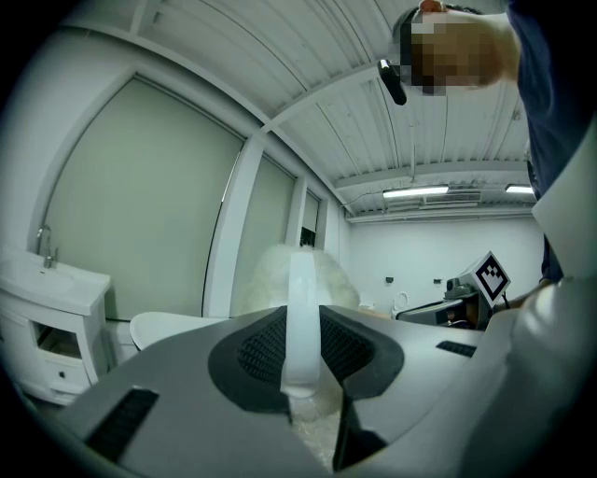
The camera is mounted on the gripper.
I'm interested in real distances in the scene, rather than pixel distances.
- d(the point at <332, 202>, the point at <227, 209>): 2.28 m.
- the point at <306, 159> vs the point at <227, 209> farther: The point at <306, 159>.
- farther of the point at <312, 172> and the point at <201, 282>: The point at <312, 172>.
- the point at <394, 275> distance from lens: 2.95 m.
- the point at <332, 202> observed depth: 2.95 m.
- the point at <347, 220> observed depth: 3.62 m.
